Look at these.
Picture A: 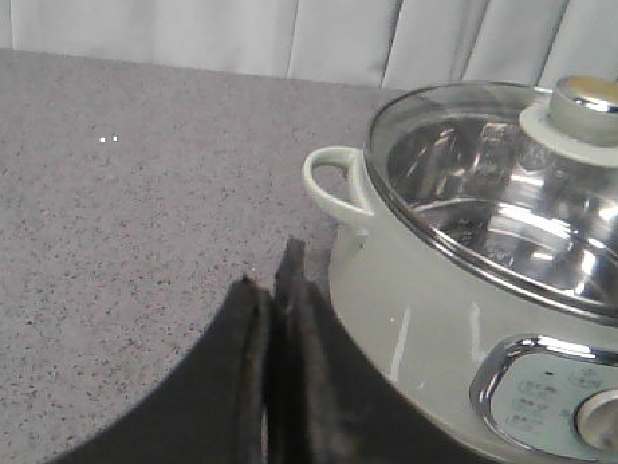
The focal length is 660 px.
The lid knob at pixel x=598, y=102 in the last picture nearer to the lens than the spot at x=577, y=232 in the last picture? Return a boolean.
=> True
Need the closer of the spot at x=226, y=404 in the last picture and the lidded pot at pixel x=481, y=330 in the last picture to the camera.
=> The spot at x=226, y=404 in the last picture
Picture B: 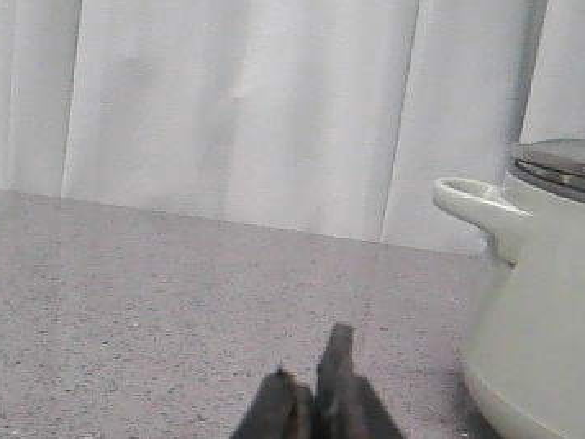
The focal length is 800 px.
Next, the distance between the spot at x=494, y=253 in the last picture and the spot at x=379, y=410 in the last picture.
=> Roughly 27.8 centimeters
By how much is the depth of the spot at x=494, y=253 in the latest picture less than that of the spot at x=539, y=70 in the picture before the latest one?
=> 43.1 centimeters
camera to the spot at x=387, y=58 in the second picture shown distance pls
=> Roughly 75.7 centimeters
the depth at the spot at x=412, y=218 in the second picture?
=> Roughly 79.2 centimeters
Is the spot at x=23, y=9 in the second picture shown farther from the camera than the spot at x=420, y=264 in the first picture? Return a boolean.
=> True
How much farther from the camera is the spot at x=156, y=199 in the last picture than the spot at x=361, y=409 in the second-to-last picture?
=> 72.2 centimeters
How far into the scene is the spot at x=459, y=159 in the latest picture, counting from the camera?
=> Roughly 77.5 centimeters
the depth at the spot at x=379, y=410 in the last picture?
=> Roughly 10.9 centimeters
